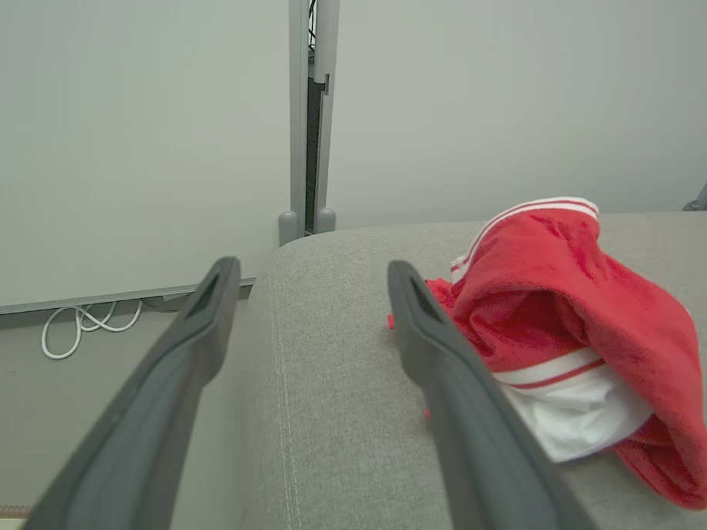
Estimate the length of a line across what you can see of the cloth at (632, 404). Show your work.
True size ~ 20.1 cm
Opposite edges: (497, 216), (706, 506)
Size in pixels = sqrt((706 - 497)**2 + (506 - 216)**2) = 357 px
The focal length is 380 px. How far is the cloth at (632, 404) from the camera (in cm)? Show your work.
Distance = focal length * true size / size in pixels = 380 * 20.1 / 357 = 21.4 cm
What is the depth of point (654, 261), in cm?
42.9
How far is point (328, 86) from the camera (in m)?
0.64
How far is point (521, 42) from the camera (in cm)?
65.9
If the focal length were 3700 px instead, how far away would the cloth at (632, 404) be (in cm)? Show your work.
Distance = focal length * true size / size in pixels = 3700 * 20.1 / 357 = 208.3 cm
